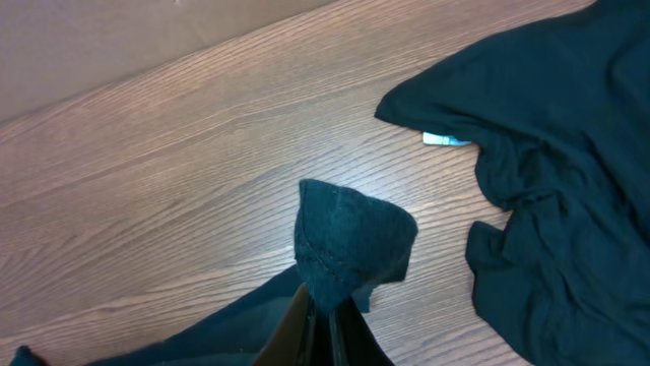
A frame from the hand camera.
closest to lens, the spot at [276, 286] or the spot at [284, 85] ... the spot at [276, 286]
